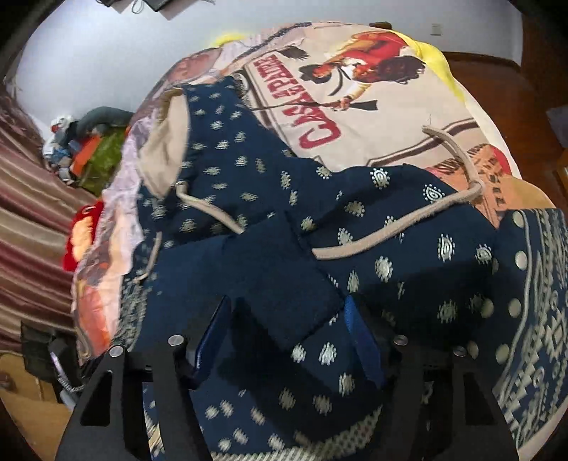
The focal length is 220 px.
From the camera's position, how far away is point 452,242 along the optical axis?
7.5 centimetres

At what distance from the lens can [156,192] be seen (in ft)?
0.71

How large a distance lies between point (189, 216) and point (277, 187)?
0.07 m

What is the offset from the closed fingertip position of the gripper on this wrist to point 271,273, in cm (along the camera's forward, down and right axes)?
(0.3, -1.6, -1.0)

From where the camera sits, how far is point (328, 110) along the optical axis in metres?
0.18

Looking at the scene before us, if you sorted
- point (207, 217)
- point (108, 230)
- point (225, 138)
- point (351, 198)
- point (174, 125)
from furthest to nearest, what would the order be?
point (108, 230) > point (174, 125) > point (225, 138) > point (207, 217) > point (351, 198)

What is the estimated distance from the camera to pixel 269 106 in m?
0.20

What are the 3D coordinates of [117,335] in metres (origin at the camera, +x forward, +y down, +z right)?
(0.255, 0.160, -0.279)

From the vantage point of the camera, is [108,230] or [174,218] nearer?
[174,218]

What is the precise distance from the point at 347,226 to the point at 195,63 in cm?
60.5

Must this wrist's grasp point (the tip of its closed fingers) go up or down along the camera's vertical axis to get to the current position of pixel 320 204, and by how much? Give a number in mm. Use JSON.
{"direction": "up", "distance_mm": 57}

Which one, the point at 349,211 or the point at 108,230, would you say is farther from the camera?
the point at 108,230

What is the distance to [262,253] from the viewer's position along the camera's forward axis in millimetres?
138

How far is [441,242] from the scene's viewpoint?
7.9 centimetres

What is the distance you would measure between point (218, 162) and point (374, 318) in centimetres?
16.5

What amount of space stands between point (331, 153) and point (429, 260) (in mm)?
110

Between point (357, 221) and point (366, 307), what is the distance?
47mm

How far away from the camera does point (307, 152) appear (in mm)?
166

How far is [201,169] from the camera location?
0.17 metres

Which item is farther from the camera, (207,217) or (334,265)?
(207,217)

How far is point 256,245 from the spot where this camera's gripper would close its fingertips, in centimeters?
4.0

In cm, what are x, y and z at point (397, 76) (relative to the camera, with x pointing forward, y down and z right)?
(16.0, -17.3, 11.8)

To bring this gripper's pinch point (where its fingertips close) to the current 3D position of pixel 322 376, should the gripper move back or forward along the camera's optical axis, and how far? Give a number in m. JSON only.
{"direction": "back", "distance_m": 0.028}

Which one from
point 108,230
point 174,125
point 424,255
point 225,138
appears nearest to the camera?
point 424,255

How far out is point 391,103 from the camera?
15.2 centimetres

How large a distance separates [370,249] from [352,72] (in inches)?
8.60

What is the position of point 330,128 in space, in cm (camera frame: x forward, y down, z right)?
(16.7, -9.5, 3.8)
